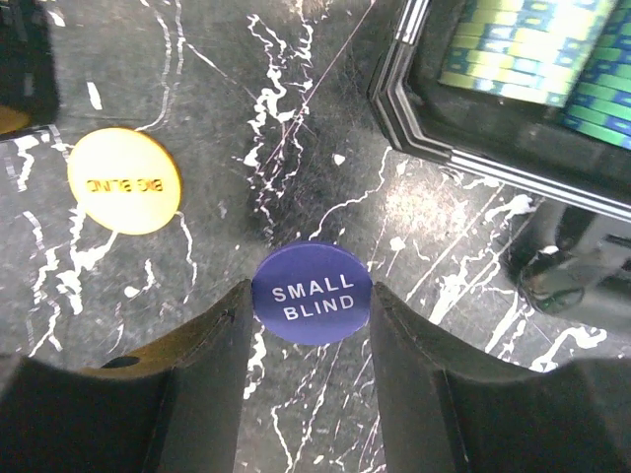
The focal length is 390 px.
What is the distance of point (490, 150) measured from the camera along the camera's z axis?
0.114 m

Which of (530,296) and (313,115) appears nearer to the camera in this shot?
(313,115)

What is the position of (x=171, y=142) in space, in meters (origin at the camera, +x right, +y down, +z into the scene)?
(-0.061, -0.041, 0.162)

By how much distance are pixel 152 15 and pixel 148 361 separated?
0.424ft

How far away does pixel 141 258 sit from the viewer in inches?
7.43

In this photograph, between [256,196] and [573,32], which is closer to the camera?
[573,32]

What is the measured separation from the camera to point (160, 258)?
188 mm

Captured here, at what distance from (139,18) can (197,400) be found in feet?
0.455

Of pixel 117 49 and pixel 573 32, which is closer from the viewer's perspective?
pixel 573 32

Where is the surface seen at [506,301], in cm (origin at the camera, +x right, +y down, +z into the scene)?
(9.6, 3.1, 19.3)

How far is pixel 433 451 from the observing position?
2.69 inches

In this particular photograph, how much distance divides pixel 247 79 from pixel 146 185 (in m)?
0.064

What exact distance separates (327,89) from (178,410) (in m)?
0.127

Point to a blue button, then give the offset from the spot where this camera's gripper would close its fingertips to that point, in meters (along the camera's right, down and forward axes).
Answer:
(312, 293), offset (0.000, 0.000, -0.002)

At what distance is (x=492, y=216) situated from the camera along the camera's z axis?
0.567ft

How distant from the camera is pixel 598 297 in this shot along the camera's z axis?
165mm

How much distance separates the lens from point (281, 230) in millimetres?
179

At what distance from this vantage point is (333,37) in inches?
5.62
